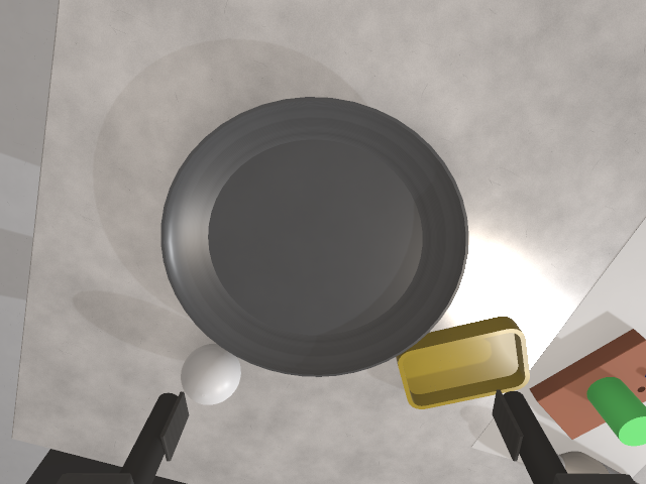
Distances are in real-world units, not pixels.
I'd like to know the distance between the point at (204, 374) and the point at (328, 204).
7.5 in.
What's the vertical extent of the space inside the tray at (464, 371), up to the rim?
0.6 in.
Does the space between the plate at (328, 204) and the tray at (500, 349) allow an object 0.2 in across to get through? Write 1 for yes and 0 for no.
1
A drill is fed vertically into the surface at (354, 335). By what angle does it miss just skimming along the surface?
64°.
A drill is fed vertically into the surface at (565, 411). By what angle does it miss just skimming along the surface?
90°.
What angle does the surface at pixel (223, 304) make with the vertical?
63°.
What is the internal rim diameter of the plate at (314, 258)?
10.0 in.
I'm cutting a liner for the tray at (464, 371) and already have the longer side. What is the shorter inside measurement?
2.7 in.
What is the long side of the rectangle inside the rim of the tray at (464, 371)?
4.5 in.
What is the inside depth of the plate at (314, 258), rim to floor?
0.8 in.
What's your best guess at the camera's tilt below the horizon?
66°.
